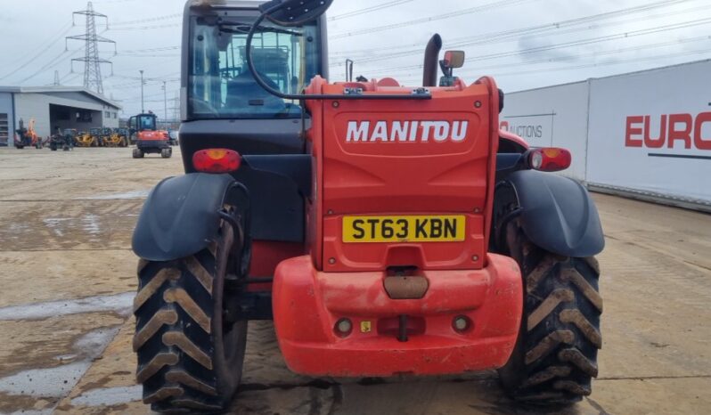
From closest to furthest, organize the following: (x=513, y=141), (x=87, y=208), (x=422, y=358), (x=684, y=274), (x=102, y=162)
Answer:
(x=422, y=358), (x=513, y=141), (x=684, y=274), (x=87, y=208), (x=102, y=162)

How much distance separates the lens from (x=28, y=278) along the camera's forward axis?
23.0 ft

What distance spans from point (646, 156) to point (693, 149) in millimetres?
1523

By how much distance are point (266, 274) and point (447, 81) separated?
1.80 metres

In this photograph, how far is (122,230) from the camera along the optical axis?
10.2 metres

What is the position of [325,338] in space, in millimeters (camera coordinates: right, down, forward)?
(-130, 571, 2883)

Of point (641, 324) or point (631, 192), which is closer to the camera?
point (641, 324)

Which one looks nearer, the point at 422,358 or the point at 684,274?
the point at 422,358

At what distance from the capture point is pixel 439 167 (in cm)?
292

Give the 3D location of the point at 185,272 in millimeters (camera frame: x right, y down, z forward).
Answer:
(-824, 318, 3221)

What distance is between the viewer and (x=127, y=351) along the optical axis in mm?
4730

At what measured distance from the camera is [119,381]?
417cm

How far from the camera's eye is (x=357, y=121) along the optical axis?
2877mm

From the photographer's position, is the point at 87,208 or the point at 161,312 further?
the point at 87,208

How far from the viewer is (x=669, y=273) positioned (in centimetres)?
719

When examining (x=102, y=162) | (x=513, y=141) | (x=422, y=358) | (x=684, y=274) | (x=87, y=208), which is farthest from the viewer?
(x=102, y=162)

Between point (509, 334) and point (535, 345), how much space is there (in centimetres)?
40

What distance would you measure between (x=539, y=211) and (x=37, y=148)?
174 feet

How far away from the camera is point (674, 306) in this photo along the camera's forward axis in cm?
586

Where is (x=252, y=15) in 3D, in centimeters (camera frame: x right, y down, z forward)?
(-80, -149, 514)

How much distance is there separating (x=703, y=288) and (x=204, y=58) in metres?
5.19

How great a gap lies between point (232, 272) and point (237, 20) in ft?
7.87

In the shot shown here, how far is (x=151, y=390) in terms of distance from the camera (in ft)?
10.7
